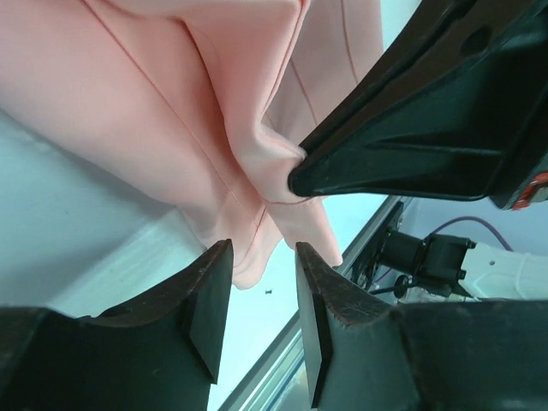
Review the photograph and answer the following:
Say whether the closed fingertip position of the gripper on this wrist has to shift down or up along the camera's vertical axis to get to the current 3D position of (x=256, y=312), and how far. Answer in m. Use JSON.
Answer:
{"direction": "down", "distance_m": 0.072}

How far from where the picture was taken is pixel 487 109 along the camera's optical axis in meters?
0.108

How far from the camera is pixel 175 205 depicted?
15.1cm

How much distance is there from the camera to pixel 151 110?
0.121 metres

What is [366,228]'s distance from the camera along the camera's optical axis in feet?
1.580

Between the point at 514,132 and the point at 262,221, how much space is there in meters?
0.132

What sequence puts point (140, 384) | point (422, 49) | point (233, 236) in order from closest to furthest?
point (140, 384) < point (422, 49) < point (233, 236)

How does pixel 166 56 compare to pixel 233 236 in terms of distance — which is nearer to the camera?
pixel 166 56

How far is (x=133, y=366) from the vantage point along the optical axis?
2.58 inches

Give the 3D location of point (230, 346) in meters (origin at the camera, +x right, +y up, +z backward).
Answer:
(-0.038, -0.109, -0.256)

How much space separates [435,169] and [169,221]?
4.74 inches

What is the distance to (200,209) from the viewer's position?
6.11 inches

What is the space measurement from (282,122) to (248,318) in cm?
15.7

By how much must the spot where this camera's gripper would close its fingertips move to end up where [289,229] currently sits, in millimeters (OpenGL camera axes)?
(11, 4, -20)

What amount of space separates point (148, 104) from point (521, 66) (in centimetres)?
11.9

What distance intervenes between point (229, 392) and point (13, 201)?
0.233m

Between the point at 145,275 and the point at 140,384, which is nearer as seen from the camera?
the point at 140,384

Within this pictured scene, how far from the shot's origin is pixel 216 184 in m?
0.158

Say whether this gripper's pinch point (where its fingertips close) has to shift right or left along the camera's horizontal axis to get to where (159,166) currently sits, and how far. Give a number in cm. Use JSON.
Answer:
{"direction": "left", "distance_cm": 4.0}

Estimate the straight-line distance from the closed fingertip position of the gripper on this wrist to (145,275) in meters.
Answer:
0.063

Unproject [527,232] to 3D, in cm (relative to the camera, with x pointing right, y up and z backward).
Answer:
(50.3, -5.8, -67.6)

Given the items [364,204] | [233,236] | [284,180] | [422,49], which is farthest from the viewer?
[364,204]

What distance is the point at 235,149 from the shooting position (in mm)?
135

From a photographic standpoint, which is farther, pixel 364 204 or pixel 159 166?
pixel 364 204

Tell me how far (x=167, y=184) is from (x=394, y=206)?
49.6 centimetres

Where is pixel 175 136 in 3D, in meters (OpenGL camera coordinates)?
(-0.041, 0.027, -0.132)

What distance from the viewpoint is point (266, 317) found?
0.294 metres
